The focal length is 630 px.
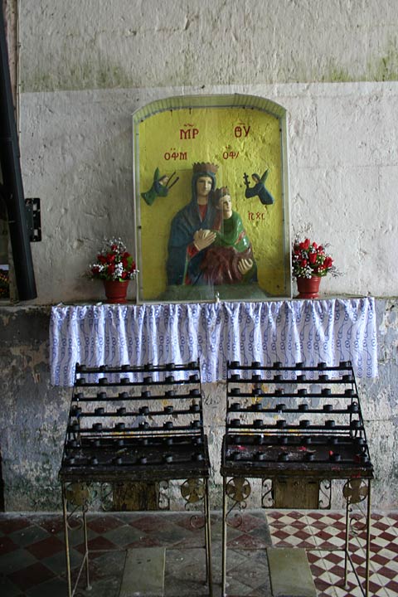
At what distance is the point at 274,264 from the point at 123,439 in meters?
2.08

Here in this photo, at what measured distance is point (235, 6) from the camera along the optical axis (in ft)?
17.8

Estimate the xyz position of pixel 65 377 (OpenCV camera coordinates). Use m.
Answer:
(-1.08, 0.64, 5.06)

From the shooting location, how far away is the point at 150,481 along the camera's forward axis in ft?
12.1

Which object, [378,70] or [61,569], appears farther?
[378,70]

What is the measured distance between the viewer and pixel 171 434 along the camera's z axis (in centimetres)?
486

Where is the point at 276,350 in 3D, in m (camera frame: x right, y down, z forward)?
(0.63, 0.42, 5.09)

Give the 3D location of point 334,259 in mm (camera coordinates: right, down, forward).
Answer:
(1184, -344, 5484)

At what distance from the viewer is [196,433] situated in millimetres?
4250

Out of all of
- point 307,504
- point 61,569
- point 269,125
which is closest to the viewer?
point 307,504

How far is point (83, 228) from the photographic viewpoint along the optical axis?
18.1 ft

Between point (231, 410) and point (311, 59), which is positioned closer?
point (231, 410)

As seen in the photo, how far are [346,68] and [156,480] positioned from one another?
12.6ft

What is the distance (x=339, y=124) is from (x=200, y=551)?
3673 millimetres

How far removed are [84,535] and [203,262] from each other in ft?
7.68

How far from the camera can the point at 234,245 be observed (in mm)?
5348

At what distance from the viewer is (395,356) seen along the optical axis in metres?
5.34

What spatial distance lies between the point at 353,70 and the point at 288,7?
78cm

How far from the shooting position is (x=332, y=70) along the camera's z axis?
5.41 meters

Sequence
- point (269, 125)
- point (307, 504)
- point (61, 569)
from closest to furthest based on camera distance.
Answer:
point (307, 504) → point (61, 569) → point (269, 125)

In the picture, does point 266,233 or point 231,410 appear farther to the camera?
point 266,233

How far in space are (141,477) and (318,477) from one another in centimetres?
102

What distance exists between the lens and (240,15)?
542 cm
